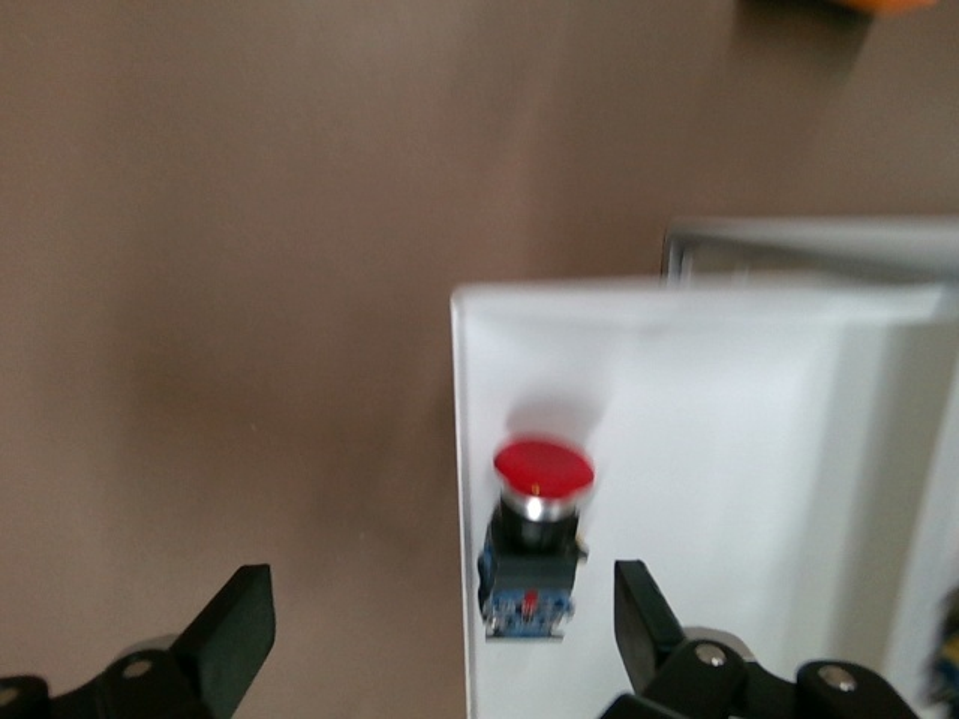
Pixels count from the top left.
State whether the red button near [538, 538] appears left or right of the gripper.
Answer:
right
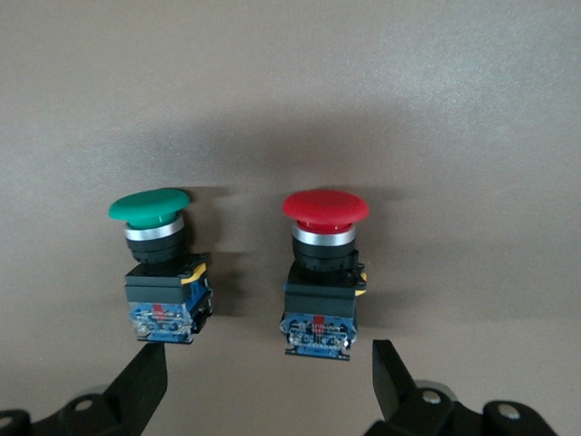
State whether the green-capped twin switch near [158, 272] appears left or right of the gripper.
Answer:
left
